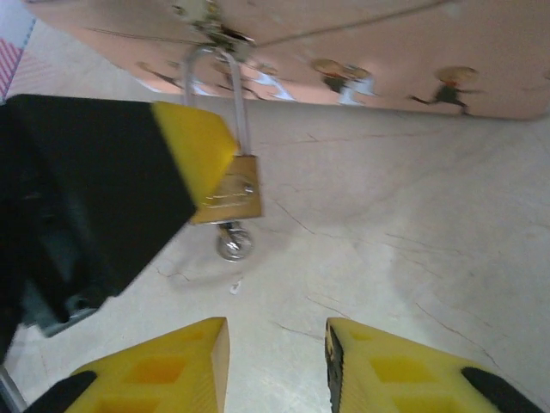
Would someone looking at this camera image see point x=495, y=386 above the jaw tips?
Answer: No.
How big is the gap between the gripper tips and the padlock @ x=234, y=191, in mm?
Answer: About 62 millimetres.
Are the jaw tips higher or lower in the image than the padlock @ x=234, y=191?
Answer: Lower.
